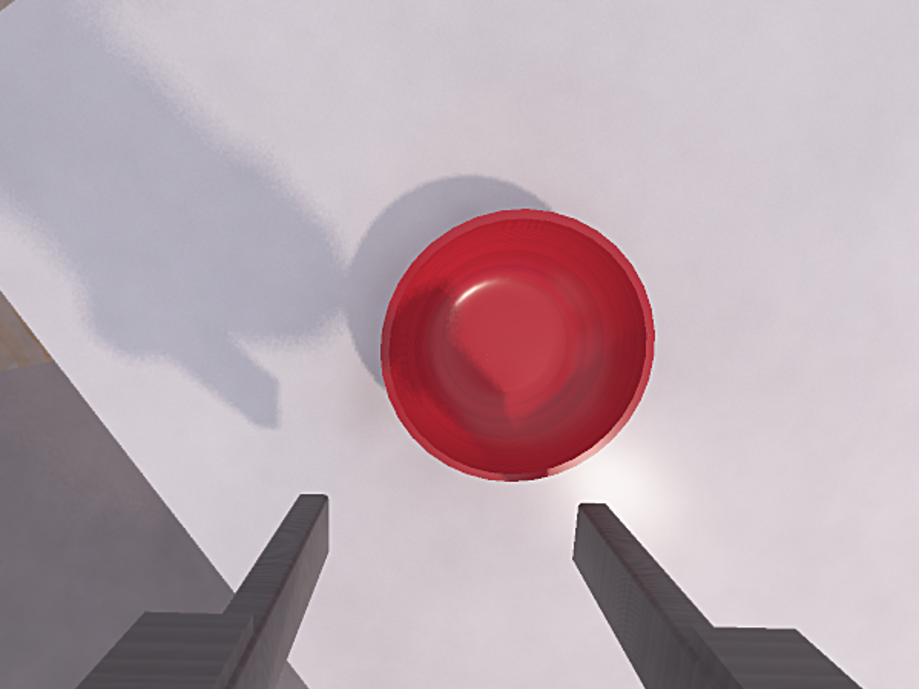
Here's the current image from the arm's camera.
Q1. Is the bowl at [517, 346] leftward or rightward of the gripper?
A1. right

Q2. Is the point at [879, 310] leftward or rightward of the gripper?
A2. right

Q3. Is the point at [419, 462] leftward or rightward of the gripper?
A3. left

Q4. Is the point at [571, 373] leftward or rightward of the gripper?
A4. right

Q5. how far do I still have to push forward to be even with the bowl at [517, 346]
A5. 4.2 cm

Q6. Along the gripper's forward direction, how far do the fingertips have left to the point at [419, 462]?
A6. 4.7 cm

